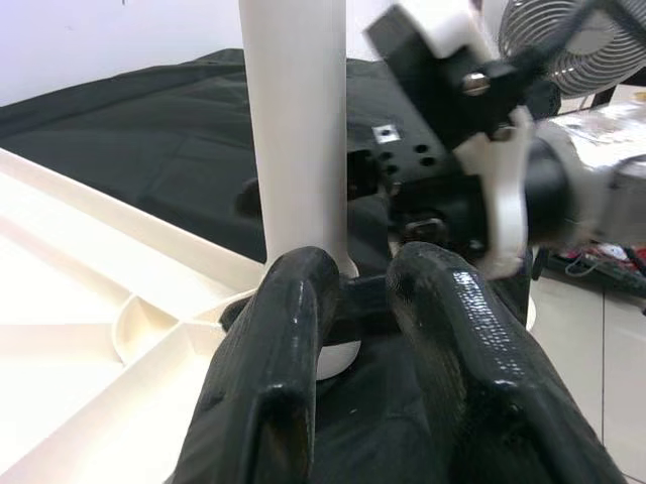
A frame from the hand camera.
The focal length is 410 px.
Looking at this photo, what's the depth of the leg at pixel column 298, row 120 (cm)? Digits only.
13.8
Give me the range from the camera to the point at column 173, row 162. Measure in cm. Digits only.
38.4
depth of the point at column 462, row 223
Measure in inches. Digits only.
6.1
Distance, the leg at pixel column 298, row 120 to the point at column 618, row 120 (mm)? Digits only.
135
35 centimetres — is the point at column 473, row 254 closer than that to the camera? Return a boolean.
true
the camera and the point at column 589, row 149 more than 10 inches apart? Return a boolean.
false
